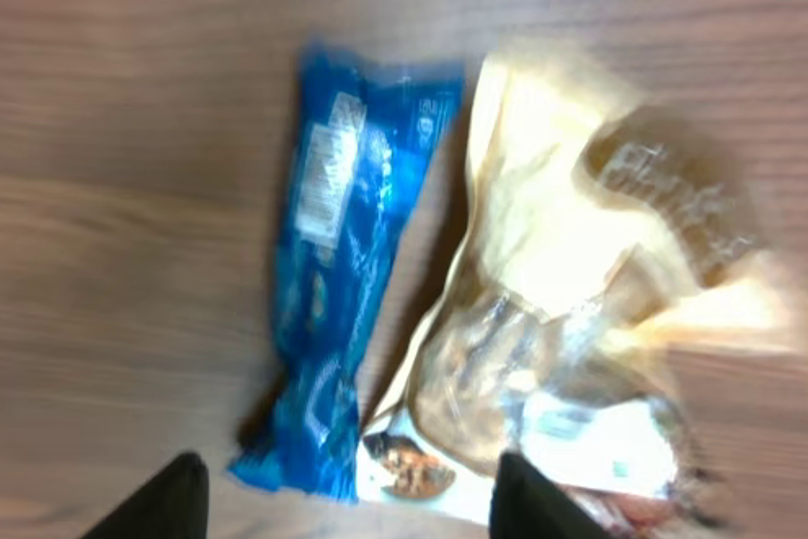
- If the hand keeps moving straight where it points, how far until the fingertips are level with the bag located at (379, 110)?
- About 11.3 centimeters.
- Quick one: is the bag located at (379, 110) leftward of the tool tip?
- nope
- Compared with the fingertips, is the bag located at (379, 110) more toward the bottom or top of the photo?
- Top.
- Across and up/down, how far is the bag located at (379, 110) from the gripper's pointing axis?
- 1.3 centimeters right; 5.0 centimeters up.
